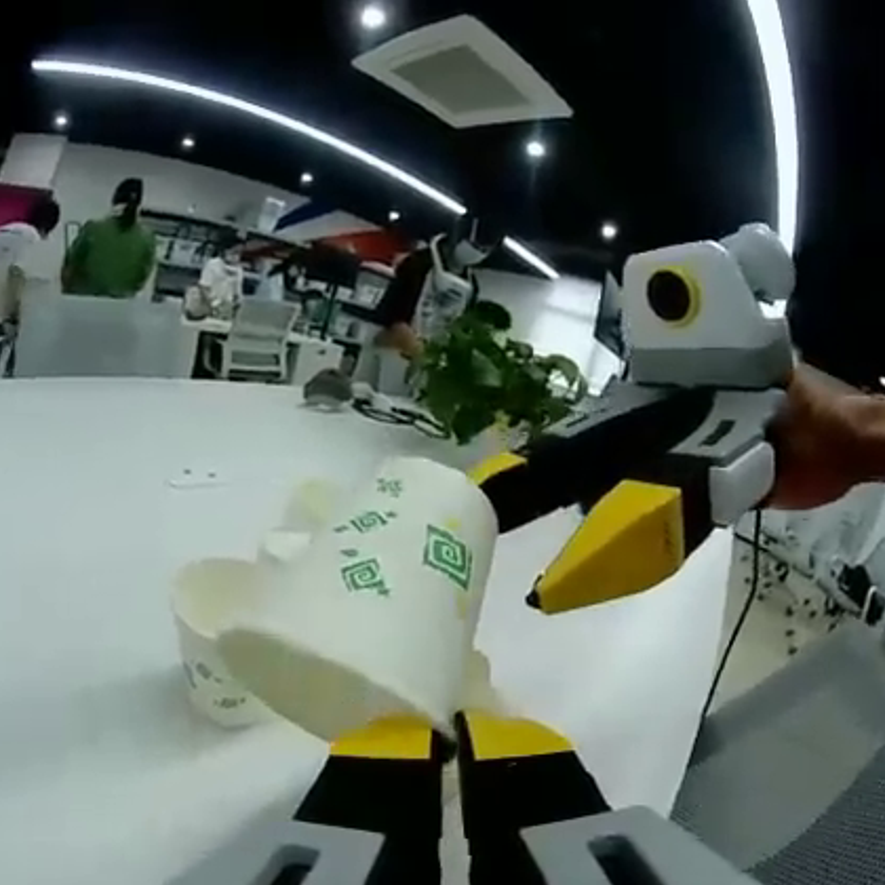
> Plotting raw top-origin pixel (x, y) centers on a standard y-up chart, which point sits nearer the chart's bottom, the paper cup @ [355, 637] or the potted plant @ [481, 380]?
The potted plant.
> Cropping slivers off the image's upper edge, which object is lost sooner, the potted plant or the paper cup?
The potted plant.
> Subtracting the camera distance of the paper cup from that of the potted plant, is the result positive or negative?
Positive.
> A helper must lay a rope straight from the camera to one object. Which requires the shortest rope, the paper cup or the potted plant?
The paper cup.
